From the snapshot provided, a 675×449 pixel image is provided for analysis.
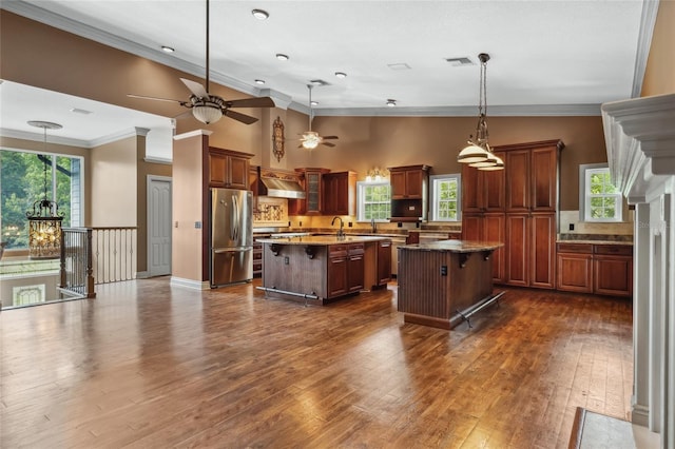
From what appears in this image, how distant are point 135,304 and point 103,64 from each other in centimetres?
362

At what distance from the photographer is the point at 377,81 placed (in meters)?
6.88

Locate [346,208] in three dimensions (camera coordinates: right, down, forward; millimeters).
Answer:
(206, -376, 9016)

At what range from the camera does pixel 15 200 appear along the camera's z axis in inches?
370

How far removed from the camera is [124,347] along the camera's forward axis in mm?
3736

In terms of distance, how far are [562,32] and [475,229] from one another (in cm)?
368

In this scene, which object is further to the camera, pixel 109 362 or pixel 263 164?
pixel 263 164

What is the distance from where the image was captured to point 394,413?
97.4 inches

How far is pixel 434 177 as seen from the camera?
8.22 m

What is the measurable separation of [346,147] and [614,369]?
7061 millimetres

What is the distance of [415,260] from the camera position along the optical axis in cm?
455

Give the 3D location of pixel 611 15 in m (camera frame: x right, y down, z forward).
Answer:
(2.76, -2.11, 3.95)

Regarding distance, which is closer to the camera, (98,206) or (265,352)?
(265,352)

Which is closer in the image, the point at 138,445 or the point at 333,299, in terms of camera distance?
the point at 138,445

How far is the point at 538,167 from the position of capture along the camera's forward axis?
6742 mm

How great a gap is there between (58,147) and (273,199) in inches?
209

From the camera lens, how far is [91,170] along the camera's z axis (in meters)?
9.71

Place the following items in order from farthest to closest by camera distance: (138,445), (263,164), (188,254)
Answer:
1. (263,164)
2. (188,254)
3. (138,445)

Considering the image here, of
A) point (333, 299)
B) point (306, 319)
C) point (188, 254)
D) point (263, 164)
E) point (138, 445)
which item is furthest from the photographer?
point (263, 164)

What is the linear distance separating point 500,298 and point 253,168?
5.34 meters

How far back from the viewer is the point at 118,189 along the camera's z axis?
8805 millimetres

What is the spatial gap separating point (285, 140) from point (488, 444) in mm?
7767

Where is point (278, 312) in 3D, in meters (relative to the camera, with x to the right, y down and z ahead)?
(-0.77, 1.15, 5.13)
